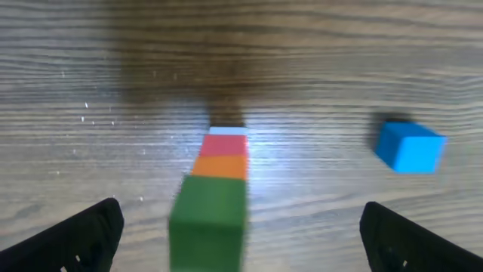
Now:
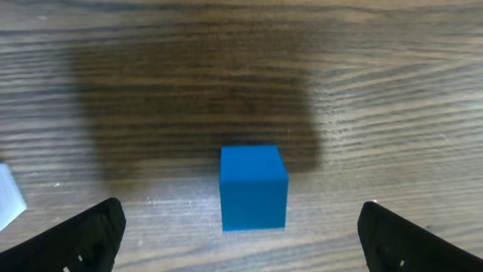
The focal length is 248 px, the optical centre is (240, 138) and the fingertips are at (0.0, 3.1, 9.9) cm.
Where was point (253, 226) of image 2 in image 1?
[417, 169]
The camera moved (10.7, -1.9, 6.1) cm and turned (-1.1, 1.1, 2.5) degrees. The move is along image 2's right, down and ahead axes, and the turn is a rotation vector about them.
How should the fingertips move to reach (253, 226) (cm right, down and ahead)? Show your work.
Same point in image 1: (417, 169)
Lens distortion: small
Corrected for the turn = (417, 169) rotated by (1.1, -1.1, -2.5) degrees = (411, 156)
Disparity in x = 411 - 253 = 158 px
Pixels from centre = 411 - 240 = 171 px
Depth = (focal length × move right - pixels from centre × move ahead) / disparity = (248 × 10.7 - 171 × 6.1) / 158 = (2653.6 - 1043.1) / 158 = 1610.5 / 158 = 10.2 cm
Right of the camera = (x - centre x) × depth / focal length = (253 - 240) × 10.2 / 248 = 0.5 cm
Down from the camera = (y - centre y) × depth / focal length = (226 - 138) × 10.2 / 248 = 3.6 cm
Offset = (right, down, depth) - fingertips = (0.5, 3.6, 10.2) - (0.0, 3.1, 9.9) = (0.5, 0.5, 0.3) cm
Would the fingertips close on that exact spot? yes
